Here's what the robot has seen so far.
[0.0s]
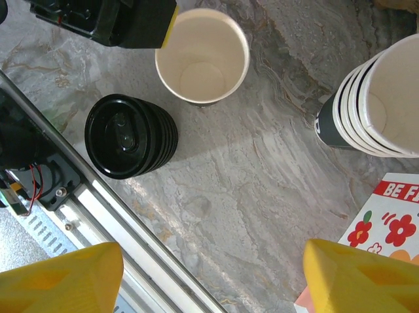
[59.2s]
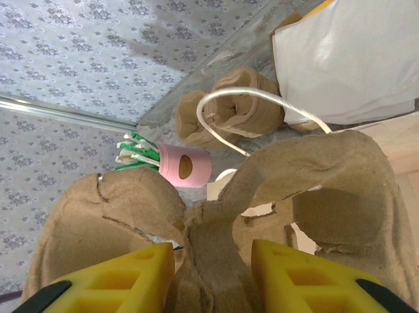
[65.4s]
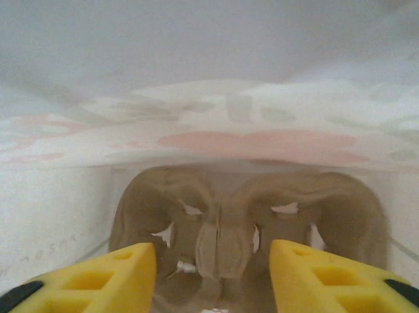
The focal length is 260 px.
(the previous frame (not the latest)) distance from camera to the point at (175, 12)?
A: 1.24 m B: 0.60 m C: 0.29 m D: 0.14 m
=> B
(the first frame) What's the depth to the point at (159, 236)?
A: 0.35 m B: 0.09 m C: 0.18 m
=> A
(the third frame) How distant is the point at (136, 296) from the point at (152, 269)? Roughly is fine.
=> 0.02 m.
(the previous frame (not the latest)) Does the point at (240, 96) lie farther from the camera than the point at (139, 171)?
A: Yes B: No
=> A
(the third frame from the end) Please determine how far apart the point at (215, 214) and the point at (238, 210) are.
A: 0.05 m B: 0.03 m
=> B
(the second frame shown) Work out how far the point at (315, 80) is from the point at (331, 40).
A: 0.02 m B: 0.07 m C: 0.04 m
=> B
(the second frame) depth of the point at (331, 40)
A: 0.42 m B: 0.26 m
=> A
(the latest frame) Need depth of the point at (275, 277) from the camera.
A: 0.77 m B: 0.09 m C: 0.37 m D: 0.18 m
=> B
